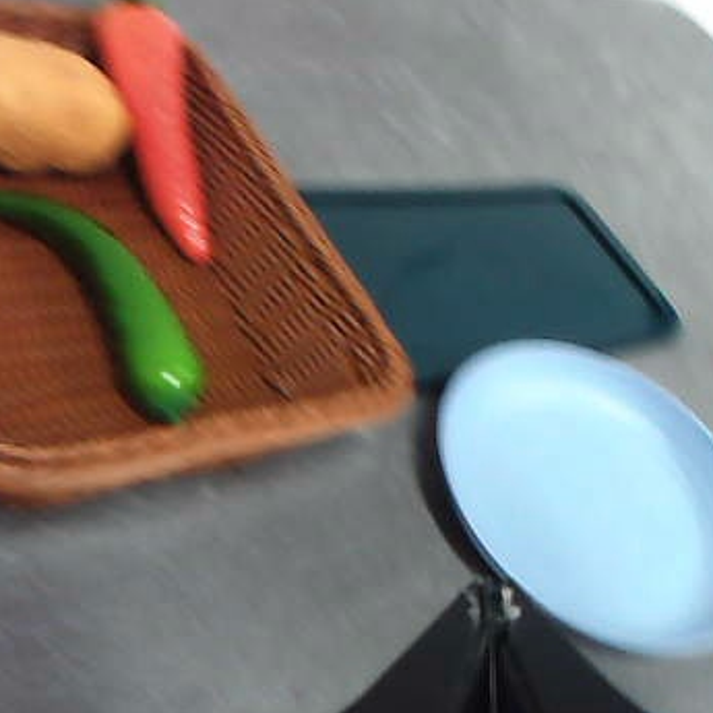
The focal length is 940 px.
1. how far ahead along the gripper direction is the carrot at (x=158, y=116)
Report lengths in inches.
Around 15.1 inches forward.
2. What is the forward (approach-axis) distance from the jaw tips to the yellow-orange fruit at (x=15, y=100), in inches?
About 13.3 inches along the axis.
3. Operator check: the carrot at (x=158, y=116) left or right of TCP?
Should be left.
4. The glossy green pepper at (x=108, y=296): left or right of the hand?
Easy: left.
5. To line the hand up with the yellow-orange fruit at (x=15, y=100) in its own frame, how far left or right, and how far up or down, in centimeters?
Move the gripper 21.7 centimeters to the left and 5.9 centimeters up.
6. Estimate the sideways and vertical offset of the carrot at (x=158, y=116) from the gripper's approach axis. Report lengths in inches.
The sideways and vertical offset from the gripper's axis to the carrot at (x=158, y=116) is 6.6 inches to the left and 2.0 inches up.
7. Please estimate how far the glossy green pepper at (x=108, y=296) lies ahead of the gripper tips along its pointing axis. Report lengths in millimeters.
The glossy green pepper at (x=108, y=296): 291 millimeters.
